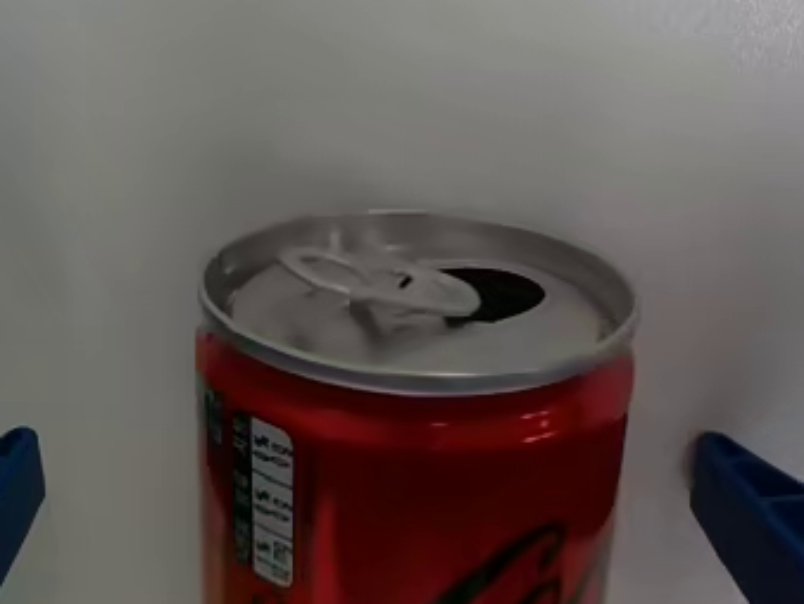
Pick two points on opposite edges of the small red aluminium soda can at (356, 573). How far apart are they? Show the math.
Physical size ≈ 4.8 cm
Opposite edges: (203, 573), (607, 573)
Size in the image = 607 − 203 = 404 px
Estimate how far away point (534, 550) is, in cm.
9.6
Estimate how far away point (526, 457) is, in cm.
9.3
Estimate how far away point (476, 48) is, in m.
0.131
